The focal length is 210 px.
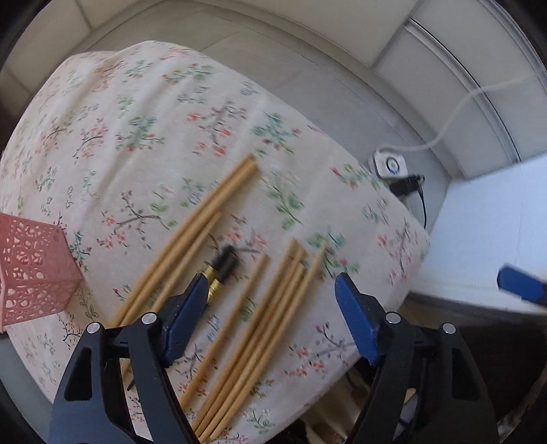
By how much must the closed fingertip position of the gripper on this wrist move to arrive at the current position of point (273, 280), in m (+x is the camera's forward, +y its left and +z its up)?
(0.033, 0.000, -0.010)

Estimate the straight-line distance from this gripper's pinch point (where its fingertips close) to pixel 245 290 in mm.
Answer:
43

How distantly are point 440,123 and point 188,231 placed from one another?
0.62 metres

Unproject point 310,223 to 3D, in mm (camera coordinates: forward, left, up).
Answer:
(171, -30, 0)

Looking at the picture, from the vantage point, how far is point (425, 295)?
34.1 centimetres

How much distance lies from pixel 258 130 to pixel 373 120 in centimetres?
48.5

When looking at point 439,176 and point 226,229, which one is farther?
point 439,176

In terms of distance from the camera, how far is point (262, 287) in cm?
16.3

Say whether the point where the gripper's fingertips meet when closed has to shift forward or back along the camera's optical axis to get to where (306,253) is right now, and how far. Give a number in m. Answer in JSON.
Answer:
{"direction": "forward", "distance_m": 0.038}

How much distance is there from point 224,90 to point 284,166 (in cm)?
10.1

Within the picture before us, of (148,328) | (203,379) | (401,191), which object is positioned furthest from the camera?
(401,191)

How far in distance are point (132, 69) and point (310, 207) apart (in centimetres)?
28.1

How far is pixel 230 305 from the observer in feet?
0.52

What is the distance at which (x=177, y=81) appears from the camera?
0.554 feet

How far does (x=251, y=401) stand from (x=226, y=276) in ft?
0.43

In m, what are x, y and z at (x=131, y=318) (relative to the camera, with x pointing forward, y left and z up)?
(0.143, 0.128, -0.086)

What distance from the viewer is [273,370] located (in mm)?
155

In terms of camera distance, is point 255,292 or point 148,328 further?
point 255,292

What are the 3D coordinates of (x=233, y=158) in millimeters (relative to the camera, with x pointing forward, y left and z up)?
(169, 34, 54)

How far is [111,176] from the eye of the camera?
15.4cm

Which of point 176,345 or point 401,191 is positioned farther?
point 401,191

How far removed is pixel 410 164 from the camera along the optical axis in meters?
0.49

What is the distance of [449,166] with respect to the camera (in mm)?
480

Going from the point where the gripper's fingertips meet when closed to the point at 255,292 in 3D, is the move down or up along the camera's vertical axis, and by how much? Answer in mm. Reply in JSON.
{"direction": "down", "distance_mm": 21}

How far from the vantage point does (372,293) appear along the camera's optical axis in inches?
6.69

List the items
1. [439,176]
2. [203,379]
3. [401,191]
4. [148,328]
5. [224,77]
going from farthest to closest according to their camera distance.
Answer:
[439,176]
[401,191]
[224,77]
[203,379]
[148,328]

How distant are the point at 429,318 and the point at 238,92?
550 millimetres
